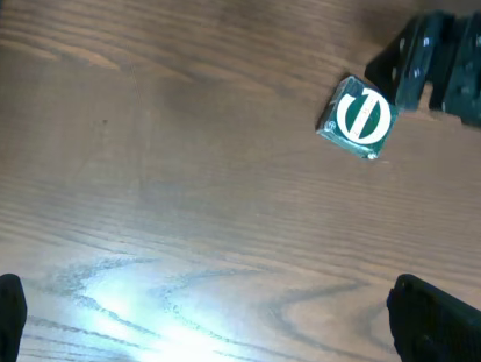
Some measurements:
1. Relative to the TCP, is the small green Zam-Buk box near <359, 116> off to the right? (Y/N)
Y
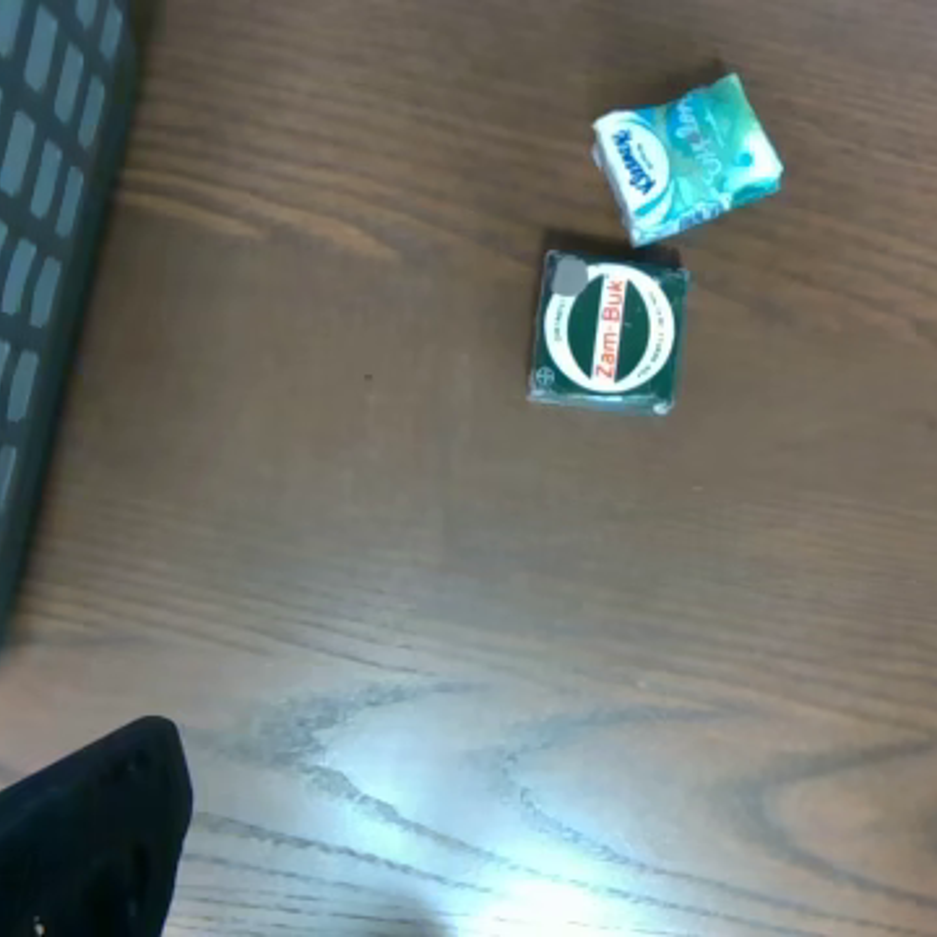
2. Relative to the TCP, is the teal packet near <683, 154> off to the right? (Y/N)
Y
